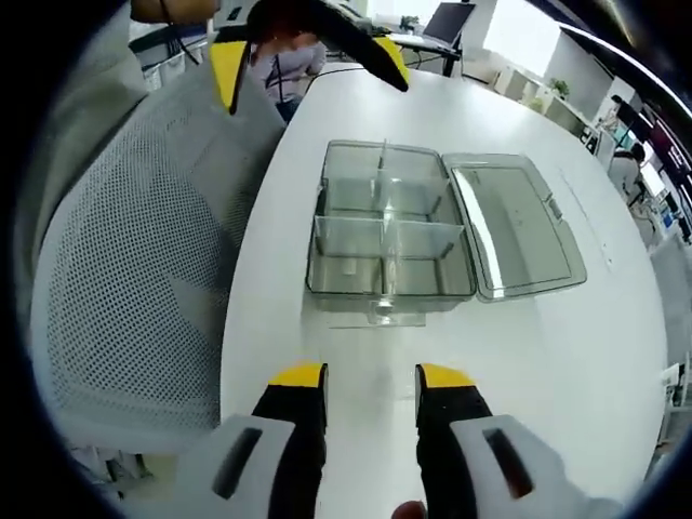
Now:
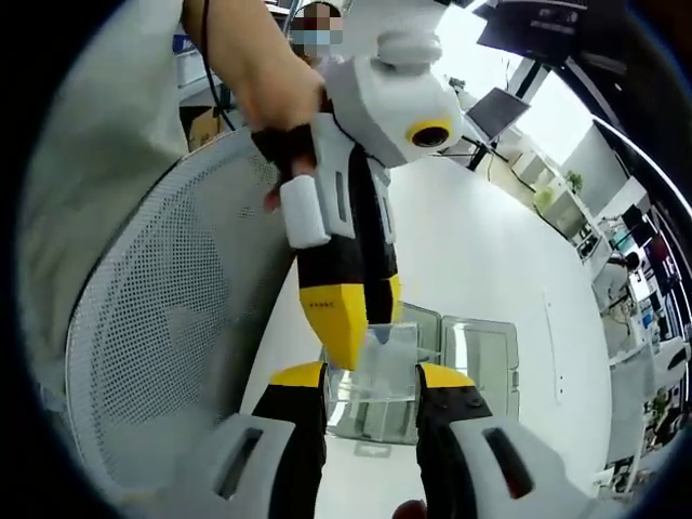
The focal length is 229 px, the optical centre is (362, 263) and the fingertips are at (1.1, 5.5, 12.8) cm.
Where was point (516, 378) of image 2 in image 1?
[555, 210]
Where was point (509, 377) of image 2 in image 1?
[546, 208]
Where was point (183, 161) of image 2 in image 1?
[148, 96]
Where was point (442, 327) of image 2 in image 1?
[446, 170]
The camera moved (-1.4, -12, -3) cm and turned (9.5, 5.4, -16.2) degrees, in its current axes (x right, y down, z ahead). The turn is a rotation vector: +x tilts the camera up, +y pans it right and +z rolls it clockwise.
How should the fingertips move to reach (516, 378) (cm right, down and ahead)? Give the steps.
Same point in image 1: (555, 210)
Lens distortion: too large to triangulate
Depth ≈ 21.6 cm
Right of the camera ≈ 19.7 cm
Down from the camera ≈ 14.8 cm
From the fingertips = (right, down, depth) − fingertips = (19.7, 14.8, 21.6) − (1.1, 5.5, 12.8) = (18.6, 9.3, 8.8) cm
Between the fingers? no
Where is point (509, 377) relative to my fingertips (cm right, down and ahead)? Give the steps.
Same point in image 1: (546, 208)
Lens distortion: too large to triangulate
Depth ≈ 22.1 cm
Right of the camera ≈ 18.8 cm
Down from the camera ≈ 14.7 cm
From the fingertips = (right, down, depth) − fingertips = (18.8, 14.7, 22.1) − (1.1, 5.5, 12.8) = (17.7, 9.2, 9.3) cm
Between the fingers? no
